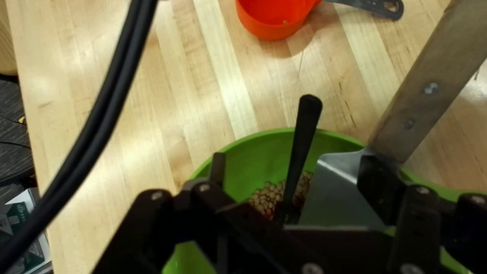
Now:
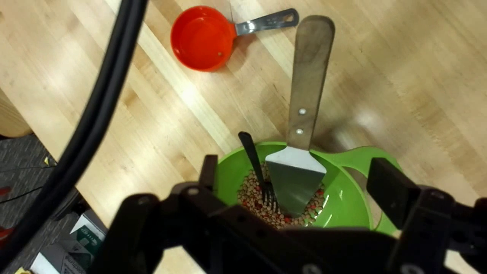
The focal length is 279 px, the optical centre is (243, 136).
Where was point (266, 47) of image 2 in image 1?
[346, 35]
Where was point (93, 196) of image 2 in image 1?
[42, 148]
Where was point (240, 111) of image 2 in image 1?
[282, 103]
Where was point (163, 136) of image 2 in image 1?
[168, 102]
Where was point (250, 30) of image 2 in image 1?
[340, 1]
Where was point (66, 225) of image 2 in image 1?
[5, 195]
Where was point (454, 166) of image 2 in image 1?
out of view
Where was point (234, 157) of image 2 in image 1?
[263, 147]
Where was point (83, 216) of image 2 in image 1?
[27, 191]
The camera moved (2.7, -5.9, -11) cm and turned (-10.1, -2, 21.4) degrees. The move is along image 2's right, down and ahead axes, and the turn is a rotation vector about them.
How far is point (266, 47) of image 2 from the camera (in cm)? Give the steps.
In image 1: (346, 35)
Lens distortion: small
Corrected for the turn = (346, 35) rotated by (10.1, 2, -21.4) degrees = (309, -63)
Shift in y = -63 − 47 = -110 px
Pixels from centre = -63 − 136 = -199 px
Depth = (focal length × move down − pixels from centre × move ahead) ÷ shift = (279 × (-5.9) − (-199) × (-11)) ÷ (-110) = (-1646.1 − 2189) ÷ (-110) = -3835.1 ÷ (-110) = 34.9 cm
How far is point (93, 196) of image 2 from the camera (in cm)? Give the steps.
In image 1: (42, 148)
Lens distortion: small
Corrected for the turn = (42, 148) rotated by (10.1, 2, -21.4) degrees = (68, 168)
Shift in y = 168 − 196 = -28 px
Pixels from centre = 168 − 136 = 32 px
Depth = (focal length × move down − pixels from centre × move ahead) ÷ shift = (279 × (-5.9) − 32 × (-11)) ÷ (-28) = (-1646.1 − (-352)) ÷ (-28) = -1294.1 ÷ (-28) = 46.2 cm
